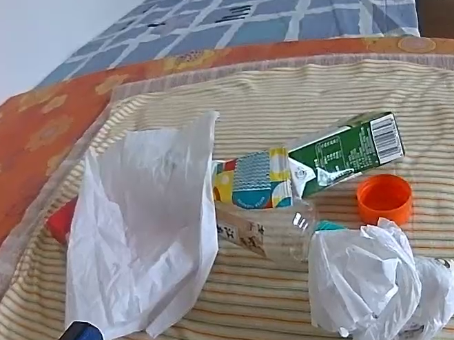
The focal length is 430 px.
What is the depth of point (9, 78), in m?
0.93
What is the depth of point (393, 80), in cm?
51.0
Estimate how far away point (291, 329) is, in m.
0.30
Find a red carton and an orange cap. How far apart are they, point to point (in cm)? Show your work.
Red carton: pixel (58, 222), depth ≈ 37.2 cm
Orange cap: pixel (383, 198), depth ≈ 36.4 cm
Gap in the image plane ≈ 30.6 cm
Depth gap = 37.2 - 36.4 = 0.8 cm
Distance = √(gap in the image plane² + depth gap²) = √(30.6² + 0.8²) = 30.6 cm
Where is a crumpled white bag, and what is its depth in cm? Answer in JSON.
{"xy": [377, 285], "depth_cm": 22.6}
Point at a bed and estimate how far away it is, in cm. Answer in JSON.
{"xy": [264, 6], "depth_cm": 97.2}
